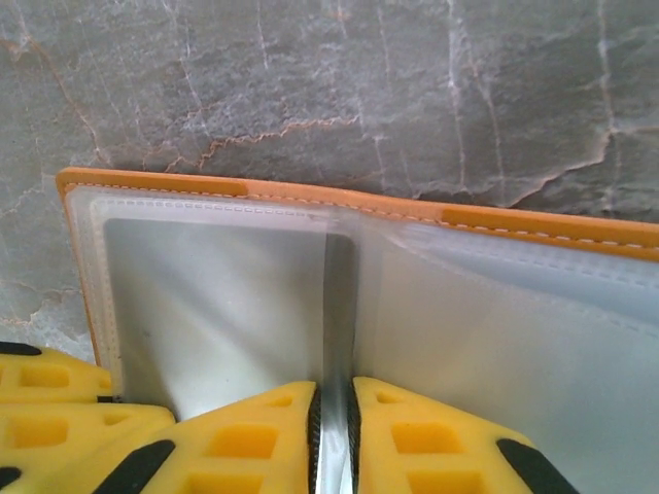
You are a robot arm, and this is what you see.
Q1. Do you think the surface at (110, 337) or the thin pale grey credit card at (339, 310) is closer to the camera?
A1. thin pale grey credit card at (339, 310)

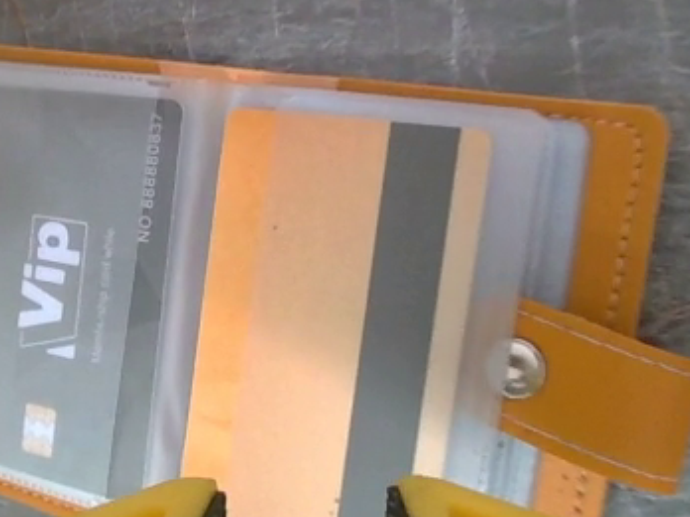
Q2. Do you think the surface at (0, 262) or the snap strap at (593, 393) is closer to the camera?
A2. snap strap at (593, 393)

